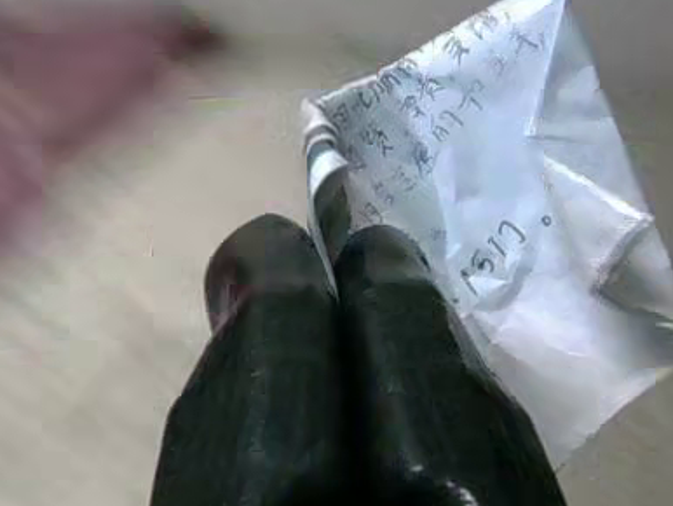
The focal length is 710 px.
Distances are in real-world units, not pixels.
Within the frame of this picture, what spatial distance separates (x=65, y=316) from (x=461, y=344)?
63.7 cm

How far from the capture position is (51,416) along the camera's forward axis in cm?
54.3

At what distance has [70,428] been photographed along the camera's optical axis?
533 mm

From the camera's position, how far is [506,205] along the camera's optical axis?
126 mm

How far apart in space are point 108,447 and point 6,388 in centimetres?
11.8

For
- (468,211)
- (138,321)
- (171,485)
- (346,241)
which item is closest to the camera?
(171,485)

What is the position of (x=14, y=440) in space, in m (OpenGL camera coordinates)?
(-0.243, -0.142, -0.521)

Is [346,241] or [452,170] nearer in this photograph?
[346,241]

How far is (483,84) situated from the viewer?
5.07 inches

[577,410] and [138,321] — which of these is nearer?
[577,410]

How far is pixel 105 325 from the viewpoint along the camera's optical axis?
0.638 metres

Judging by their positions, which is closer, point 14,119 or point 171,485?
point 171,485

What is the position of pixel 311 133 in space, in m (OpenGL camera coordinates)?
(-0.005, 0.021, -0.122)

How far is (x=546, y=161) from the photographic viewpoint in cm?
12.5

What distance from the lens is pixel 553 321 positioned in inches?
4.67

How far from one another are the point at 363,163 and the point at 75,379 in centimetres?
51.4

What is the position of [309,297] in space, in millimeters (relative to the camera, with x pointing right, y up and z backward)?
(-3, -5, -74)

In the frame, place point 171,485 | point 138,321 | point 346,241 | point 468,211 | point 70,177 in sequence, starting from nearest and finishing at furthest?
point 171,485
point 346,241
point 468,211
point 138,321
point 70,177

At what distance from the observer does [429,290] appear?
0.257 feet

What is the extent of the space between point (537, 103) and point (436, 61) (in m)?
0.019

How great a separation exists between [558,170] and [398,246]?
42 mm

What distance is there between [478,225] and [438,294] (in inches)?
1.93

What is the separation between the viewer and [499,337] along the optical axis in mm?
120
